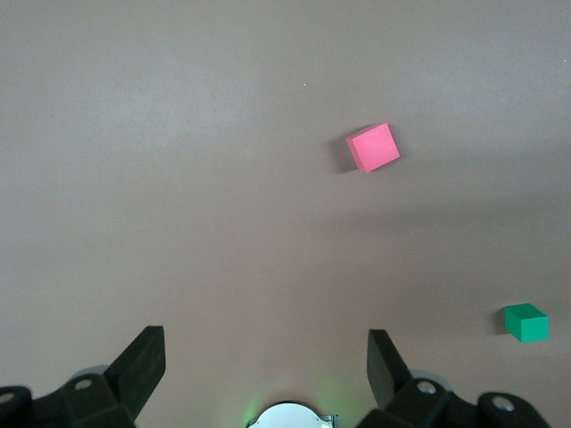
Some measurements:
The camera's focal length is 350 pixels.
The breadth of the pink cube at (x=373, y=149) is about 0.065 m.
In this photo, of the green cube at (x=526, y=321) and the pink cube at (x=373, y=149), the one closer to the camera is the pink cube.
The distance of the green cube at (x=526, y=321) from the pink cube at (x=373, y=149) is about 0.435 m.
